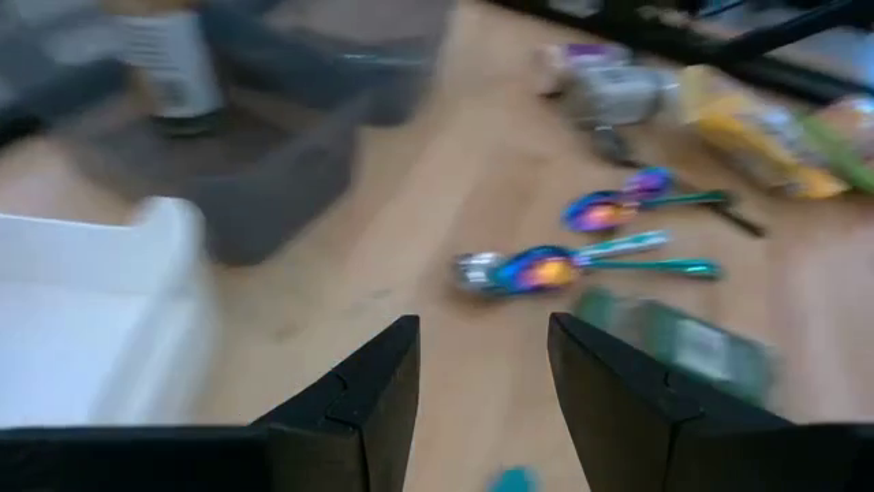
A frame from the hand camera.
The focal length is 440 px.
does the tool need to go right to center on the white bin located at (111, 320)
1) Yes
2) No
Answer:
2) No
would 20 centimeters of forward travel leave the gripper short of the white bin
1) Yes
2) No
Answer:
2) No
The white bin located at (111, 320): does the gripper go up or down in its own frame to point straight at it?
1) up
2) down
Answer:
2) down
